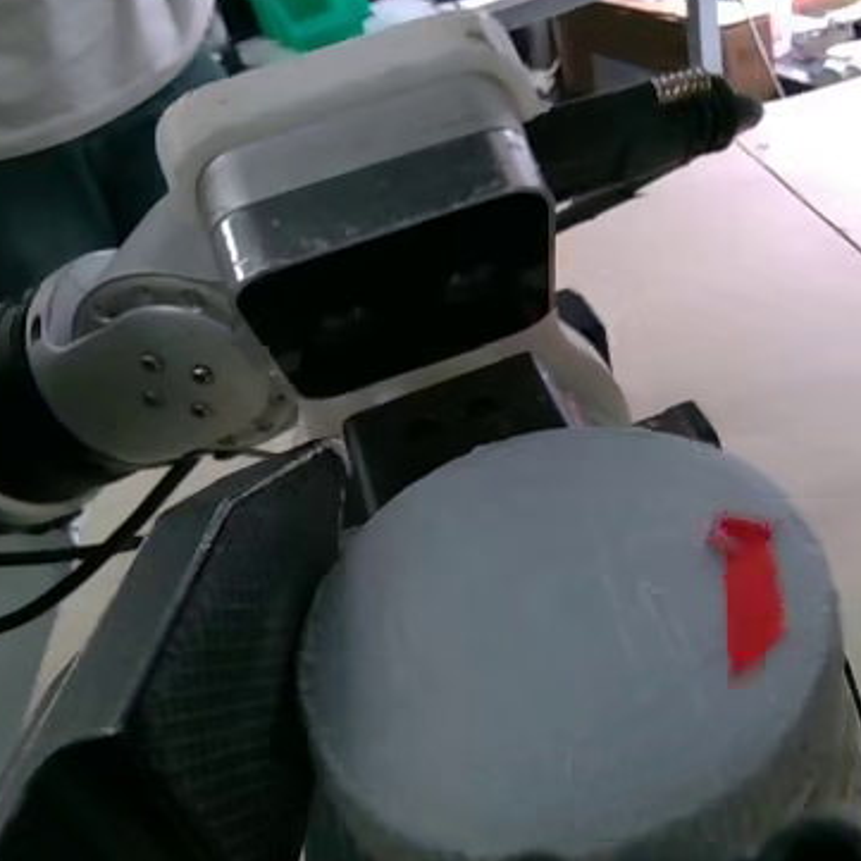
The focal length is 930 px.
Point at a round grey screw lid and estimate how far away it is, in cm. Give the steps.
Pixel: (575, 637)
Edge pixels: (301, 700), (837, 611)
Size in the image = √((837 − 301)² + (700 − 611)²) = 543 px
Physical size ≈ 4.6 cm
Distance = focal length × physical size / size in the image = 930 × 4.6 / 543 = 7.9 cm
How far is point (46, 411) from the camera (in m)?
0.24
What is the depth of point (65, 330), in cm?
22.8
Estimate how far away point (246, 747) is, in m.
0.07
